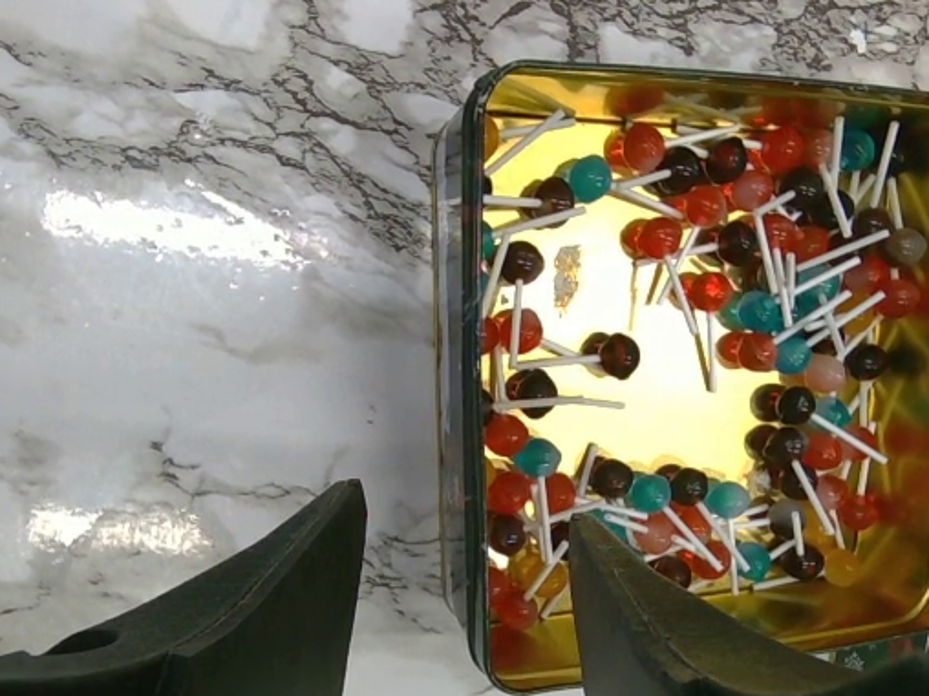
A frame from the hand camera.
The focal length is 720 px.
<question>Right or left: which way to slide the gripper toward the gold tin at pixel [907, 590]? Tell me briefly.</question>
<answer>right</answer>
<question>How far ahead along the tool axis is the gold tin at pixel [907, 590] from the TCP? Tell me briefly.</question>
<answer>Around 4.3 cm to go.</answer>
